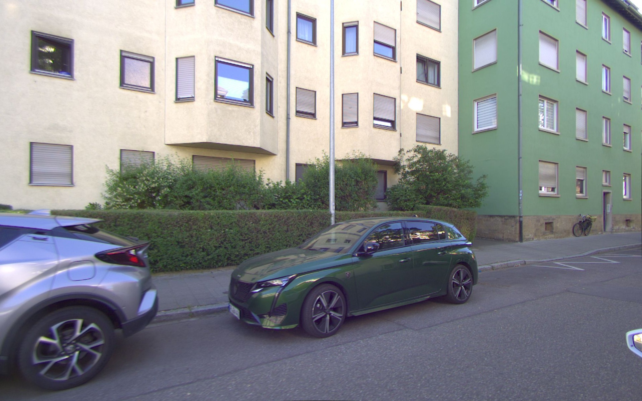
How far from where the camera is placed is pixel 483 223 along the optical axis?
15669mm

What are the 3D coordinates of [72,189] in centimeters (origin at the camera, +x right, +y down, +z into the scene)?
(-663, -33, 871)

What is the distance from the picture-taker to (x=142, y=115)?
9567 millimetres

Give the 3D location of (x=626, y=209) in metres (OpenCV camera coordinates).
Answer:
(19.58, 0.40, 21.30)

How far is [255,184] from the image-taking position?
9.29 meters

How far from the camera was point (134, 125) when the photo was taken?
9481 millimetres

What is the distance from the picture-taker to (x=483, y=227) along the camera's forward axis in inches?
617

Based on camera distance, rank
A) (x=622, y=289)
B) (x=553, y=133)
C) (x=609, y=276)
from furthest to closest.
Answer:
(x=553, y=133), (x=609, y=276), (x=622, y=289)

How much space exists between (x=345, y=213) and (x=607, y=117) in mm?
20064

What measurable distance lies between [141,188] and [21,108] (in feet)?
12.2

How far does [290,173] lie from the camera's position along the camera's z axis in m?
12.0

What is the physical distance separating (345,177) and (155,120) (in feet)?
19.7

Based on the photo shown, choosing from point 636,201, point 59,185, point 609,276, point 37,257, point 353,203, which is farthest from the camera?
point 636,201

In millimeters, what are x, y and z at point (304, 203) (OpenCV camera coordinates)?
(-584, 18, 10080)

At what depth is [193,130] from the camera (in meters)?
9.60

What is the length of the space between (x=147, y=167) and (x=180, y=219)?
89.0 inches

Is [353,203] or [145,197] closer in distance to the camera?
[145,197]

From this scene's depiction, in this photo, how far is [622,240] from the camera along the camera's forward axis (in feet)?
50.1

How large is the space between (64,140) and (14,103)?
1277 millimetres

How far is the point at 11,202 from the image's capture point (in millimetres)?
8098

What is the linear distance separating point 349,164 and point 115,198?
7083 mm

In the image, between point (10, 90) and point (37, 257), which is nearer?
point (37, 257)
